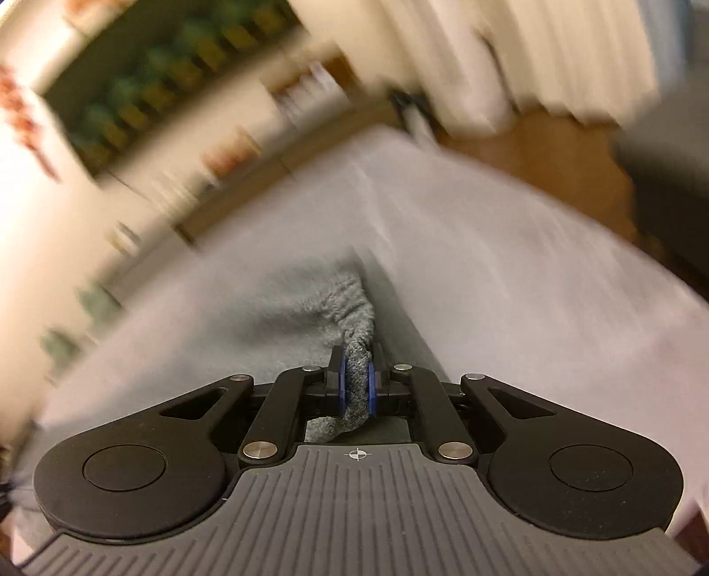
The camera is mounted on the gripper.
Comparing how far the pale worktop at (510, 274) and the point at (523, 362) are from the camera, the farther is the pale worktop at (510, 274).
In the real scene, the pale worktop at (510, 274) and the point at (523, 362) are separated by 0.08 metres, point to point.
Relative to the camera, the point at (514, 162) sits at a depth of 1.18 metres.
